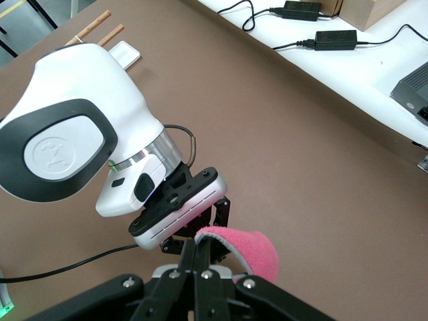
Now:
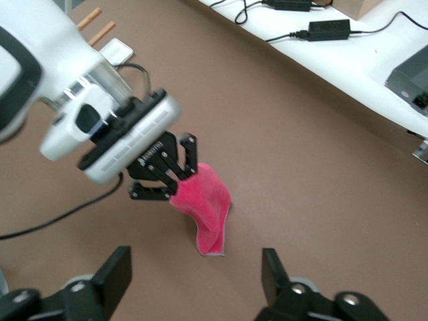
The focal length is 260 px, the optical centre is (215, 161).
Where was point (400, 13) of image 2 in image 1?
[406, 25]
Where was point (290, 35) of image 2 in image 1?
[297, 43]
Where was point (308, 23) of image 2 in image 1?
[315, 33]
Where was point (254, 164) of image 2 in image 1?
[259, 171]
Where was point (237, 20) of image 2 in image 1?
[244, 27]
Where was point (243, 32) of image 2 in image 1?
[250, 39]
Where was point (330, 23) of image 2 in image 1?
[336, 33]
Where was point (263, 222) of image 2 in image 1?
[267, 229]
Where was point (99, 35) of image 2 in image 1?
[108, 37]
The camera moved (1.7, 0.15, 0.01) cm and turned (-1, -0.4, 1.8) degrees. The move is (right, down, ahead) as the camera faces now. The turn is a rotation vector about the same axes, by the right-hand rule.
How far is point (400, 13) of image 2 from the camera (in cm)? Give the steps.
Match in image 1: (406, 25)
Lens distortion: small
With the camera's turn undone = (406, 25) rotated by (1, 0.4, -1.8) degrees = (406, 12)
Disparity in x = 406 - 400 = 6 px, too small to triangulate
Depth ≈ 72.4 cm
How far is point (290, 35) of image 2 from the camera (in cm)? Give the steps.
Match in image 1: (297, 43)
Lens distortion: small
With the camera's turn undone = (297, 43) rotated by (1, 0.4, -1.8) degrees = (296, 35)
Disparity in x = 296 - 290 = 6 px, too small to triangulate
Depth ≈ 75.3 cm
